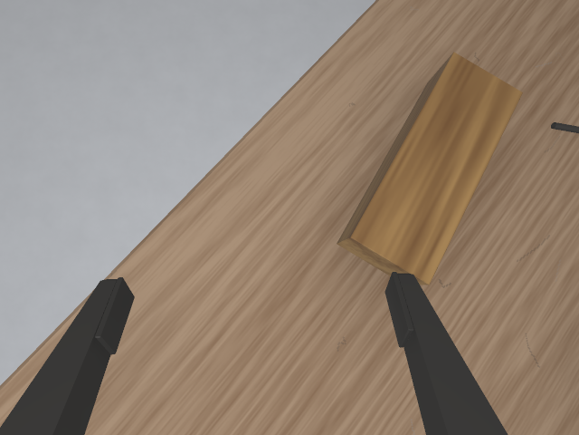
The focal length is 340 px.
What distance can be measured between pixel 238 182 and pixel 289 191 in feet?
0.085

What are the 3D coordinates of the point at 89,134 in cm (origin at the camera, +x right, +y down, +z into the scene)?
(-51.2, -21.1, 86.7)

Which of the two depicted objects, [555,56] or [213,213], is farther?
[555,56]

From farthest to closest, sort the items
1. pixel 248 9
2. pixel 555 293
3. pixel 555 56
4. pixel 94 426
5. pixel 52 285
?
1. pixel 248 9
2. pixel 52 285
3. pixel 555 56
4. pixel 555 293
5. pixel 94 426

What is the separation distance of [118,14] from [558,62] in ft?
3.523

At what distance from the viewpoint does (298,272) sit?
0.535ft

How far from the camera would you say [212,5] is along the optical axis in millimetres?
964

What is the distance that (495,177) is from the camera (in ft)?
0.595

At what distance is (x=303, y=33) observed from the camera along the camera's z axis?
3.196ft

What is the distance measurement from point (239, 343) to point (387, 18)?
0.192m

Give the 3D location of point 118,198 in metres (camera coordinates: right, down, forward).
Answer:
(-0.426, -0.046, 0.845)

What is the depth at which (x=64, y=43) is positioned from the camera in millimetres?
905

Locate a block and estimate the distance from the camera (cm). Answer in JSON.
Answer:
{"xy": [431, 171], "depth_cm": 14.9}

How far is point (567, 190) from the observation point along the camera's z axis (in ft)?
0.603

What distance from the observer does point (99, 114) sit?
0.879 meters

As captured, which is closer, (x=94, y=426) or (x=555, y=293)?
(x=94, y=426)

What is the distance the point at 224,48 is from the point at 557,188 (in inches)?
37.12

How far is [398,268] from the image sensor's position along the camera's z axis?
0.144 m
